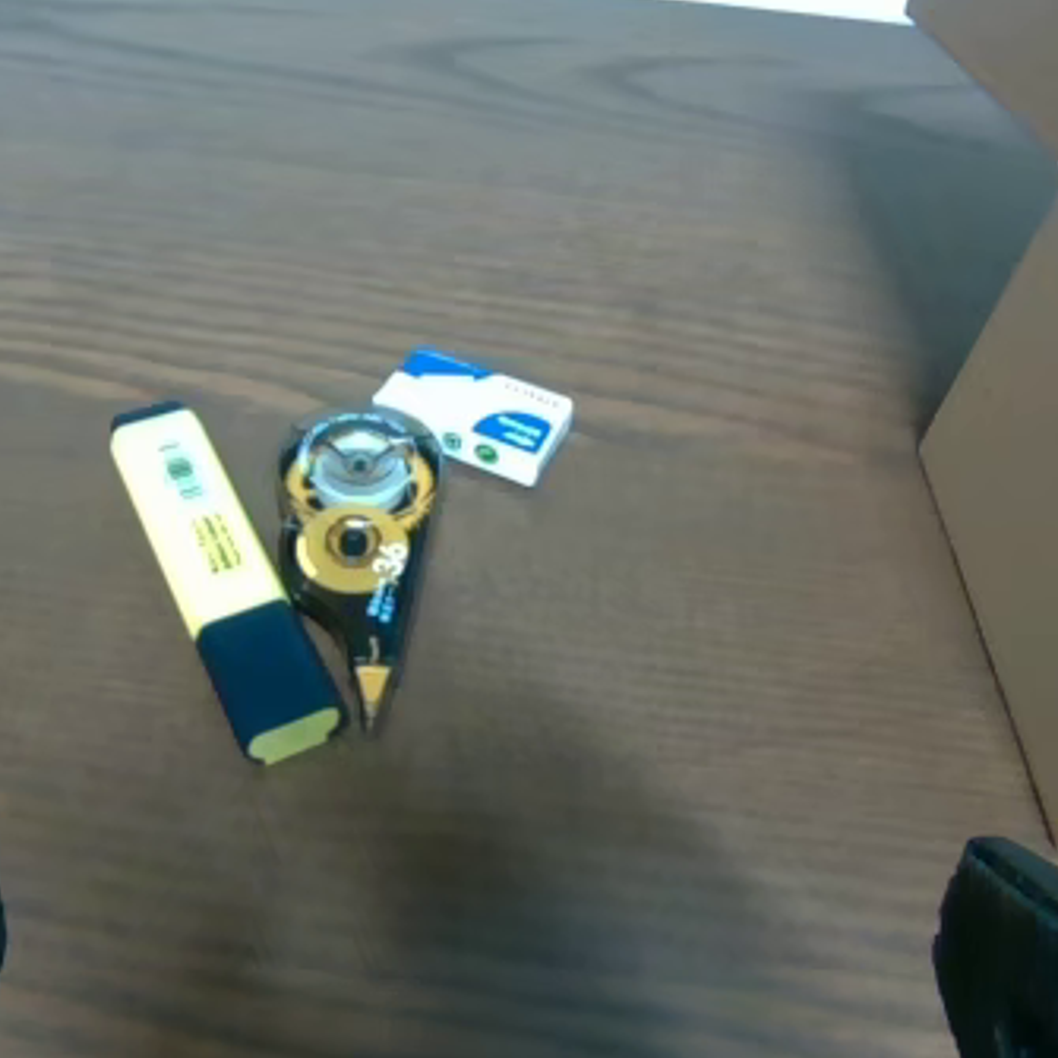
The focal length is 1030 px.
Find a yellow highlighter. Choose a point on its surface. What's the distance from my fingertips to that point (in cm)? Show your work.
Where the fingertips would meet: pixel (451, 892), depth ~ 9.5 cm
Yellow highlighter: pixel (276, 690), depth ~ 23.5 cm
Ahead = object depth - fingertip depth = 23.5 - 9.5 = 14.0 cm
Right of the fingertips ~ -4.1 cm
Down from the fingertips ~ 0.3 cm
Straight-line distance = sqrt(ahead**2 + right**2 + down**2) = sqrt(14.0**2 + (-4.1)**2 + 0.3**2) = 14.6 cm
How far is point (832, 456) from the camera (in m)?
0.321
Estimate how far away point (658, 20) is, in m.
0.529
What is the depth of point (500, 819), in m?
0.233
